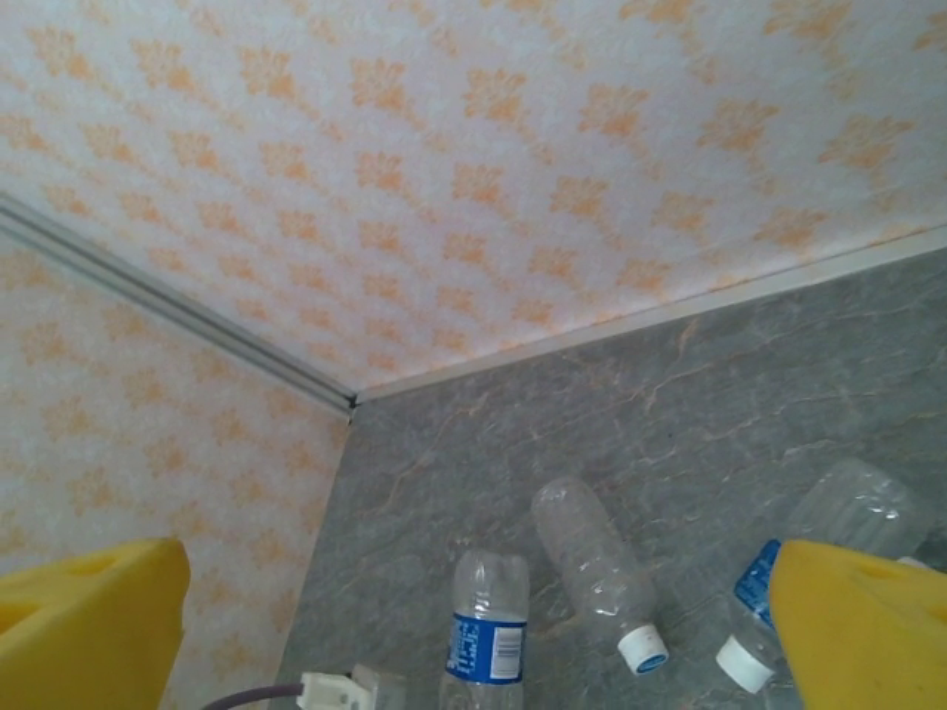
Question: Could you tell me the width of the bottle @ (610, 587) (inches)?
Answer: 2.4 inches

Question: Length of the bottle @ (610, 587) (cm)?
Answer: 16.2 centimetres

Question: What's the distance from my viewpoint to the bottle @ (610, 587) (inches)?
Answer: 17.4 inches

